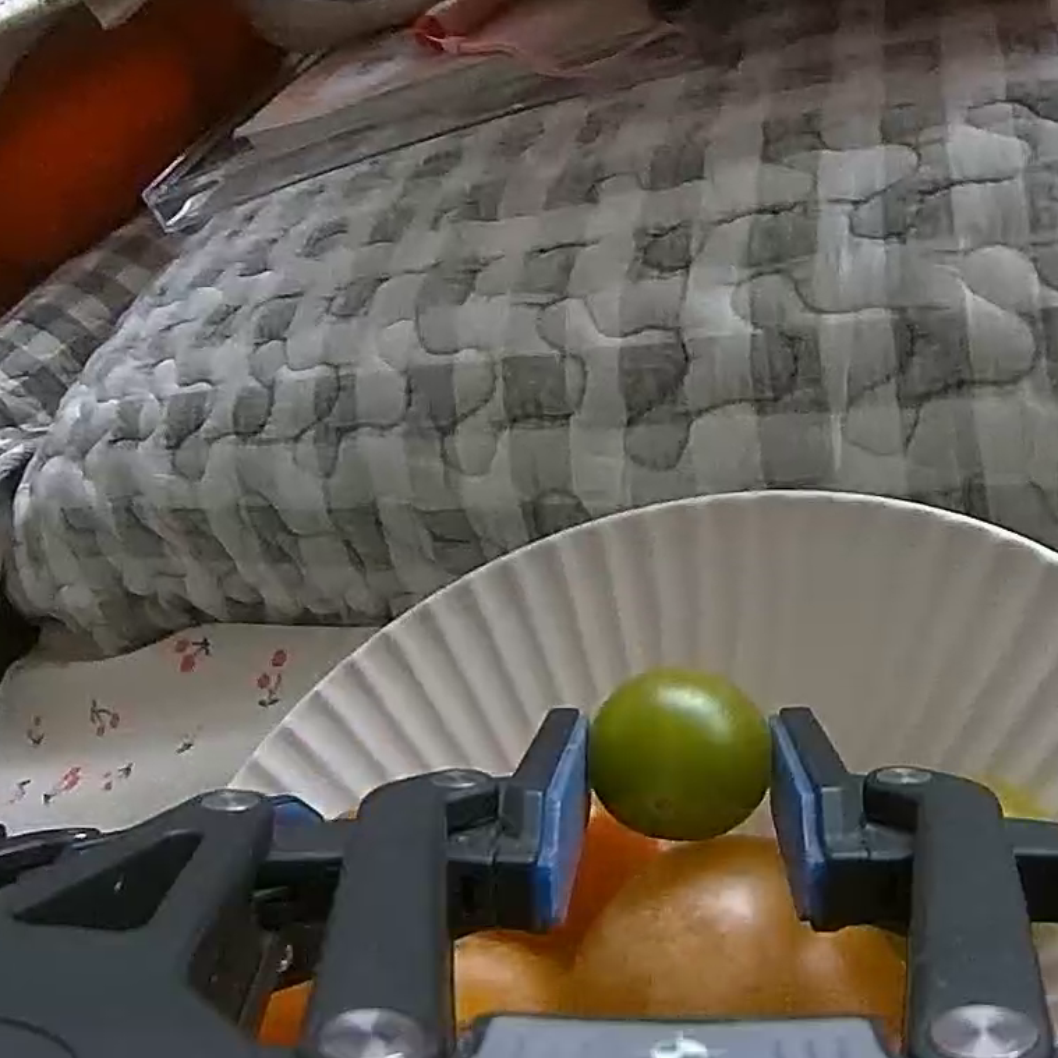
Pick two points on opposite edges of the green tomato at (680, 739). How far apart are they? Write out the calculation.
Actual size ≈ 2.3 cm
Endpoints: (680, 669), (680, 839)
Apparent size = 839 - 669 = 170 px
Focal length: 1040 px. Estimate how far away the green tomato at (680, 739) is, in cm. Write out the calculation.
Depth = focal length · actual size / apparent size = 1040 · 2.3 / 170 = 14.1 cm
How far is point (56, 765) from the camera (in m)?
0.296
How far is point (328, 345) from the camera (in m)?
0.267
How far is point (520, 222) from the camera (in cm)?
26.7
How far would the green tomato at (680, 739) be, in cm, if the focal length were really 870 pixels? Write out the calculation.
Depth = focal length · actual size / apparent size = 870 · 2.3 / 170 = 11.8 cm
